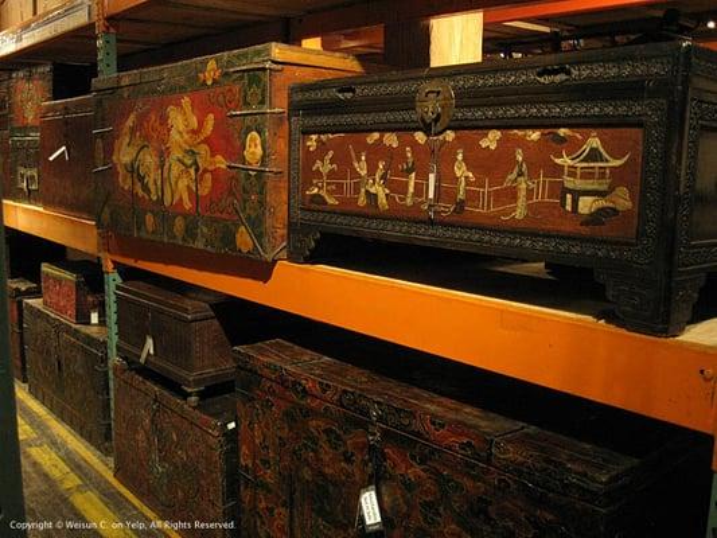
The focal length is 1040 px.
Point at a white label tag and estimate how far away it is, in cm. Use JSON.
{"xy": [370, 510], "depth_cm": 235.7}
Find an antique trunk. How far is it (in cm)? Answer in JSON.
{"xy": [205, 148], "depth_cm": 277.3}
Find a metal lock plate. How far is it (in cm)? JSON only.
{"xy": [435, 106], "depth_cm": 213.8}
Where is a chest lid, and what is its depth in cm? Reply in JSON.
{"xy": [483, 433], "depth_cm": 216.5}
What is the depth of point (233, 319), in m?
3.143
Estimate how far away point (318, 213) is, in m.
2.477
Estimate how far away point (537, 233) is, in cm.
198.5
